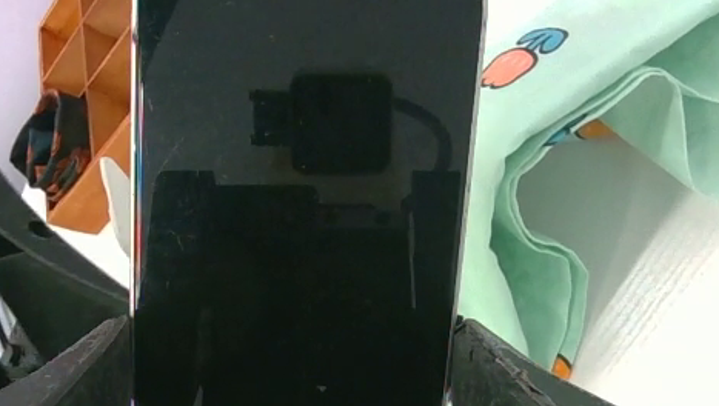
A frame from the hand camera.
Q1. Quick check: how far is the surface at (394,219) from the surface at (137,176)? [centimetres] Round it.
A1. around 5 centimetres

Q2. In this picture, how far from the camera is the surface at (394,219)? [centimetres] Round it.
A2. around 14 centimetres

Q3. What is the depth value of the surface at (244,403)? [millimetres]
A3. around 138 millimetres

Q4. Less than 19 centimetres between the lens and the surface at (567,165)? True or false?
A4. false

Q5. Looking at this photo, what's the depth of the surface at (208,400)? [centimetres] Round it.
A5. around 14 centimetres

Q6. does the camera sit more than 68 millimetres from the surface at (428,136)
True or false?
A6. true

